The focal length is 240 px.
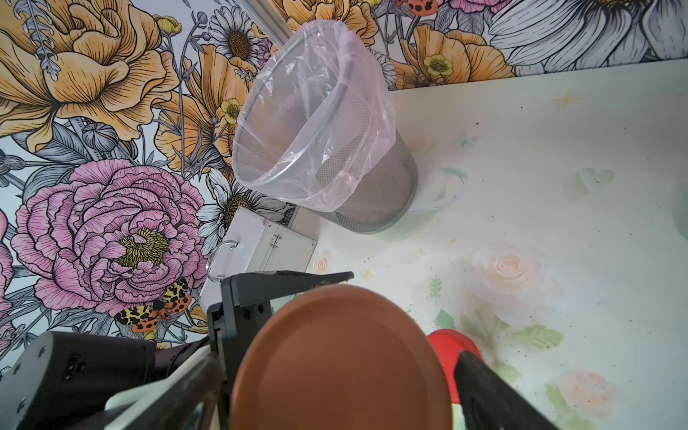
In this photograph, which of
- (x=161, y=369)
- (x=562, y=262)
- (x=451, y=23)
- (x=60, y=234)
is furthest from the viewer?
(x=60, y=234)

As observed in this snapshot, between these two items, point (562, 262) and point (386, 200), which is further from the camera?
point (386, 200)

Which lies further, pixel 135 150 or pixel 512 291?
pixel 135 150

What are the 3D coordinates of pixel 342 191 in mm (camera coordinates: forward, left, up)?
(352, -6, 45)

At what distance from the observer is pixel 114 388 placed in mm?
151

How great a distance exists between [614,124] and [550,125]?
0.07 meters

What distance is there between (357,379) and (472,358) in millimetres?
42

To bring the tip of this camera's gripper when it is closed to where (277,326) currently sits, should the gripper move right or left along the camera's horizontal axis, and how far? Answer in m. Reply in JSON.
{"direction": "left", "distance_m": 0.022}

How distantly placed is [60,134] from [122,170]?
0.10 metres

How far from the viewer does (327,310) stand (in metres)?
0.09

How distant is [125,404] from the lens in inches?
3.97

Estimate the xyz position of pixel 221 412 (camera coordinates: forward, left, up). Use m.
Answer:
(0.140, 0.068, -0.102)

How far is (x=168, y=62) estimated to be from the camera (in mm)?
503

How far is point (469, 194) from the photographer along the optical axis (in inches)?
17.18

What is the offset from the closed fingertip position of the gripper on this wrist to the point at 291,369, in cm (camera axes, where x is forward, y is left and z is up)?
(-0.9, 1.7, 0.2)

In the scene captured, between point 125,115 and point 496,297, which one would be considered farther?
point 125,115

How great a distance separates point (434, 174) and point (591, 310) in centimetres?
29.7

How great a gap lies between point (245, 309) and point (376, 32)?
58.3cm

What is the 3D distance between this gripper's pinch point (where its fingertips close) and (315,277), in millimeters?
77

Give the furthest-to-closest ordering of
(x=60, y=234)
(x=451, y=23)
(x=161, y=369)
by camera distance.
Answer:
(x=60, y=234)
(x=451, y=23)
(x=161, y=369)

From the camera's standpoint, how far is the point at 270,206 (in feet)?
2.43

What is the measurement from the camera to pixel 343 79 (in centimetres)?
28.2

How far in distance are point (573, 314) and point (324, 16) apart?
0.68m

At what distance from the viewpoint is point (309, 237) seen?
657 mm

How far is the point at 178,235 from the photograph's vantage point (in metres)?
0.59

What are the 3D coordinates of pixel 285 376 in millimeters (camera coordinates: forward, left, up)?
(85, 18, -50)

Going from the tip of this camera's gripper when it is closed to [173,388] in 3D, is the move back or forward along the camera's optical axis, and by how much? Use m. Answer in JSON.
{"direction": "back", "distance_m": 0.024}
